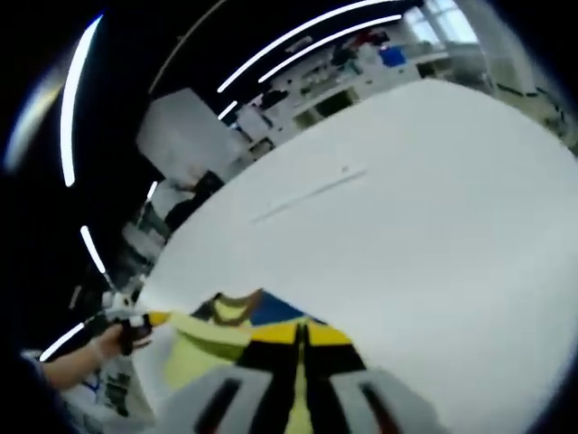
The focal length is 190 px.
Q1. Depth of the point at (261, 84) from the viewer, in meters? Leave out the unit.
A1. 4.153

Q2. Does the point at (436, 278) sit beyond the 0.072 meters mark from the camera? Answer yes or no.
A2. yes

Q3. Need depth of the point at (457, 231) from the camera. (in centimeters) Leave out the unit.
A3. 13.5

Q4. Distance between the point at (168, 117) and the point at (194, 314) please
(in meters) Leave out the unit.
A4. 3.136

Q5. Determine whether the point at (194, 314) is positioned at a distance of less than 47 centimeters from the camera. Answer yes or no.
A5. yes

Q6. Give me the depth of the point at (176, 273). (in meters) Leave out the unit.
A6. 0.639

